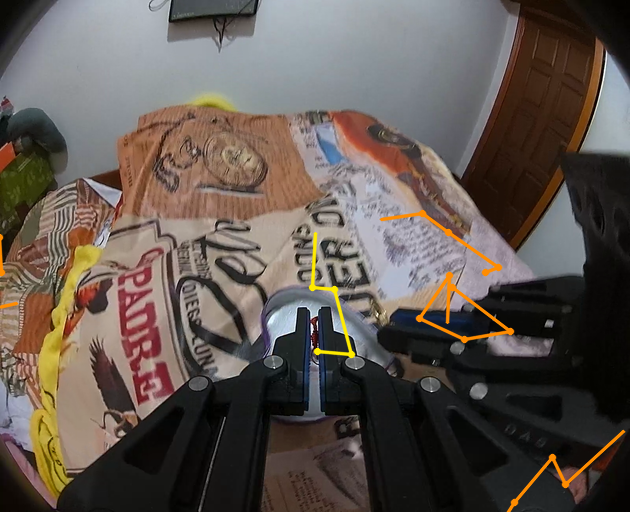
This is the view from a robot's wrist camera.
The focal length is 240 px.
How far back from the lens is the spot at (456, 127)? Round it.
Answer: 155 centimeters.
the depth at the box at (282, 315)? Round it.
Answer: 18 centimeters.
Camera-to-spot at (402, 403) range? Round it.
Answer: 6 centimeters.
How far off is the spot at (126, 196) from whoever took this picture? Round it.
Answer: 29 centimeters.
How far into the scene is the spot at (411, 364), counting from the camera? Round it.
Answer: 18 centimeters.
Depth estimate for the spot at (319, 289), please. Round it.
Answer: 22 centimeters.
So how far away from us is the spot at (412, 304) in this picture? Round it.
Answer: 22 centimeters.
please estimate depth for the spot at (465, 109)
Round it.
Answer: 142 centimeters.
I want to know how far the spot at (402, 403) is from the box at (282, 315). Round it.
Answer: 13 centimeters.
